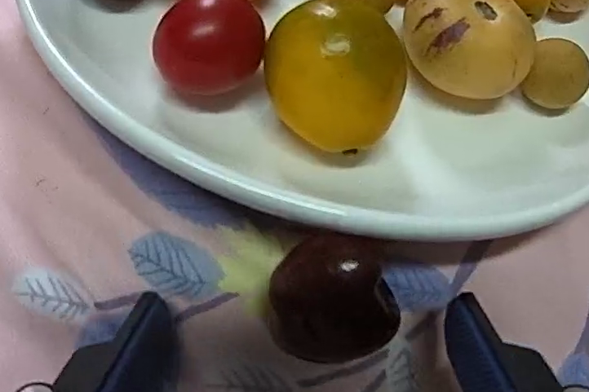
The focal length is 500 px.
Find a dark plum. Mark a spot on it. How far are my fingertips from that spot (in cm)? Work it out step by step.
Where the fingertips would meet: at (306, 300), depth ≈ 13.1 cm
Dark plum: at (334, 298), depth ≈ 10.6 cm
Forward = object depth - fingertip depth = 10.6 - 13.1 = -2.5 cm
Right of the fingertips ≈ 0.6 cm
Down from the fingertips ≈ -0.7 cm
Straight-line distance = √(forward² + right² + down²) = √((-2.5)² + 0.6² + (-0.7)²) = 2.7 cm
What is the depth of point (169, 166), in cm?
10.6
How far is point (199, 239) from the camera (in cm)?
13.1
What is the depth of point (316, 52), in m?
0.121
